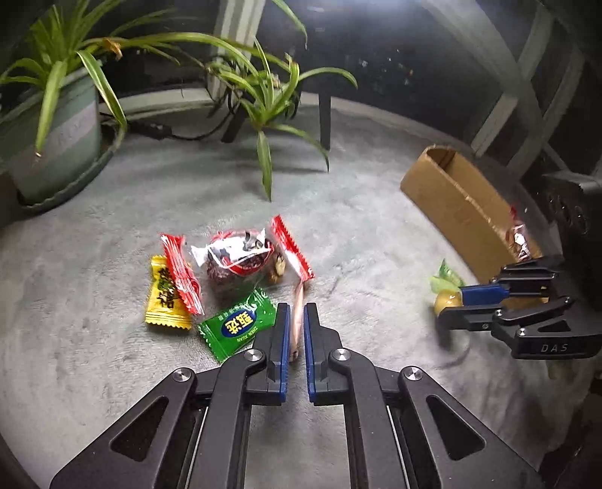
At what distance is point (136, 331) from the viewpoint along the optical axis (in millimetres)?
110

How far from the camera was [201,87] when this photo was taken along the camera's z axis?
10.98 inches

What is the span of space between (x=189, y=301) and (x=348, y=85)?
0.47 metres

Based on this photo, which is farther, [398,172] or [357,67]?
[357,67]

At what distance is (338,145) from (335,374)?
296 mm

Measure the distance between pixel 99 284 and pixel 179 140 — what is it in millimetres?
184

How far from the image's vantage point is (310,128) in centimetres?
30.7

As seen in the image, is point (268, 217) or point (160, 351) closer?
point (160, 351)

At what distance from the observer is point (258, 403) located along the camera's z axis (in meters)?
0.07

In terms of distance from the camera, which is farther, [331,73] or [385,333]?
[331,73]

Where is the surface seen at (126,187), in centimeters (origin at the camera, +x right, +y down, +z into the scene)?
(-15.8, -5.8, 16.6)

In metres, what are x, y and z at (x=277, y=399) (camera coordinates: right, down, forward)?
(-0.007, 0.052, 0.068)

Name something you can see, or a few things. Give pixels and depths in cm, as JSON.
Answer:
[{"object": "pink packet", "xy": [297, 320], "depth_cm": 13.2}]

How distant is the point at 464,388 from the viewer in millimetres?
136

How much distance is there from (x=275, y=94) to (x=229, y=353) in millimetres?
205

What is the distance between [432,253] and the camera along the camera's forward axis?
0.717 ft

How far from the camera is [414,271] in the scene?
0.20 m

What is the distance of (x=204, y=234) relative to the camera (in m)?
0.16
